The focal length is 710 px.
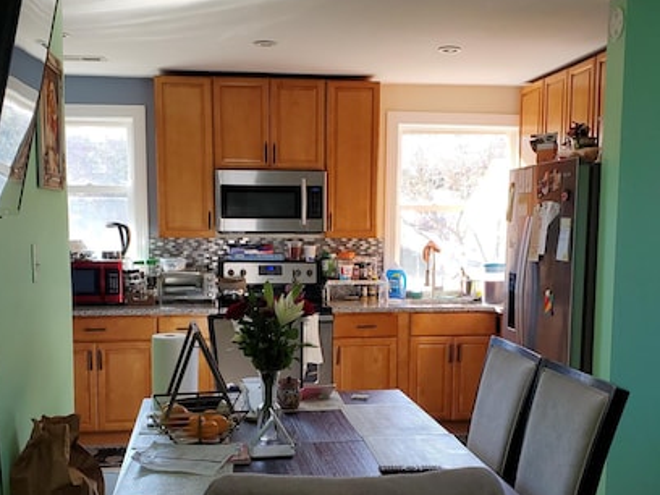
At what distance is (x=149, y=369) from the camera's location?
421 centimetres

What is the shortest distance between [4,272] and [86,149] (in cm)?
295

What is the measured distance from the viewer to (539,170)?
3552 mm

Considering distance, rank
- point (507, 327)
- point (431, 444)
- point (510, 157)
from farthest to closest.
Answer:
1. point (510, 157)
2. point (507, 327)
3. point (431, 444)

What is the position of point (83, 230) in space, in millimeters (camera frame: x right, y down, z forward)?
(-1663, -111, 4770)

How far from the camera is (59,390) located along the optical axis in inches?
107

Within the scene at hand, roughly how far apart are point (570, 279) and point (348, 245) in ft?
6.63

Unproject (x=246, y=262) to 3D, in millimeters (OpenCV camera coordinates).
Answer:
(-560, 106, 4750)

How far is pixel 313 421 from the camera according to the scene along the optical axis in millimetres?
2203

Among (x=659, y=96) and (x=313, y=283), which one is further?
(x=313, y=283)

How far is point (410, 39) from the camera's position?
373 centimetres

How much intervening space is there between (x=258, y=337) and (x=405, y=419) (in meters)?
0.62

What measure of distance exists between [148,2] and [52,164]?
88 centimetres

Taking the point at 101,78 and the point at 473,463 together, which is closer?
the point at 473,463

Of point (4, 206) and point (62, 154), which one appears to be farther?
point (62, 154)

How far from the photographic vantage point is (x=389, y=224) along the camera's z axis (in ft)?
16.3

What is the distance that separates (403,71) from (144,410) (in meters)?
2.96

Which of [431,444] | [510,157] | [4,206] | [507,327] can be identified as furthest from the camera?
[510,157]

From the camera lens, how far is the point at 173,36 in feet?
11.9

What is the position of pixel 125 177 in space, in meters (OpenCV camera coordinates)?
(-1.38, -0.47, 4.79)

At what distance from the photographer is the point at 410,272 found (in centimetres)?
507

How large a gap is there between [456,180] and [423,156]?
11.8 inches

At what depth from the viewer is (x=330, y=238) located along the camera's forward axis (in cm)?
484
